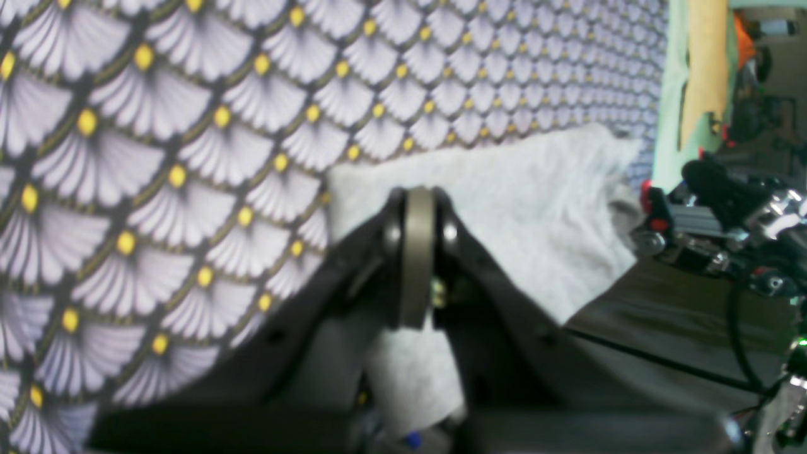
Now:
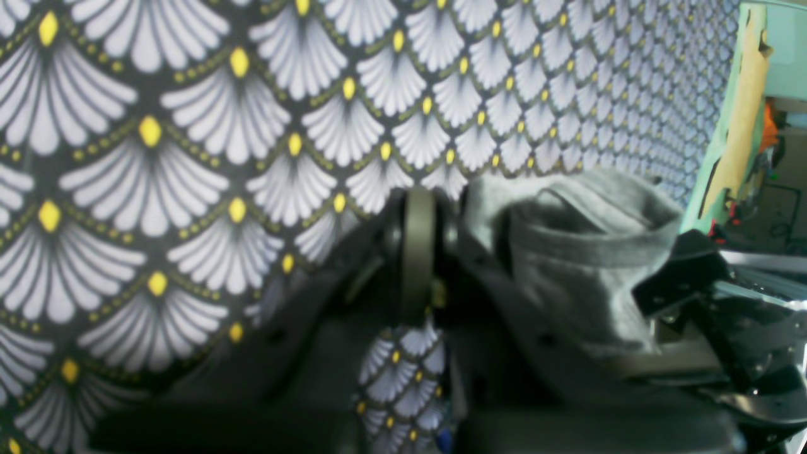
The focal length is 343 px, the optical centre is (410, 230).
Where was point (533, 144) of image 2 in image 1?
[403, 127]
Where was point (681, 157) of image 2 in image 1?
[631, 94]
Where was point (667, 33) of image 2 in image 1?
out of view
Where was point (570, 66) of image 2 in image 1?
[427, 35]
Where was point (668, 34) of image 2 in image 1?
out of view
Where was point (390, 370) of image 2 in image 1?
hidden
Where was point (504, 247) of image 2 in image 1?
hidden
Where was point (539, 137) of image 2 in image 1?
[409, 119]
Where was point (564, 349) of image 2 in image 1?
on the gripper
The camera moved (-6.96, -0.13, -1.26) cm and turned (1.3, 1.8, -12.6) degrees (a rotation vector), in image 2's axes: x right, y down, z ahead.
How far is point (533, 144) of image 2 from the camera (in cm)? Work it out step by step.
In image 1: (403, 127)
Lens distortion: small
Corrected for the turn = (403, 127) rotated by (-1.3, -1.8, 12.6) degrees = (414, 135)
Parallax in x = 414 − 533 = -119 px
Pixels from centre = 414 − 410 = 4 px
Depth = (focal length × move right − pixels from centre × move ahead) ÷ parallax = (343 × (-6.96) − 4 × (-1.26)) ÷ (-119) = (-2387.28 − (-5.04)) ÷ (-119) = -2382.24 ÷ (-119) = 20.0 cm
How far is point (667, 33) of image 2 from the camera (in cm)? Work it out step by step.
In image 1: out of view, so can't triangulate
Estimated depth ≈ 30.4 cm
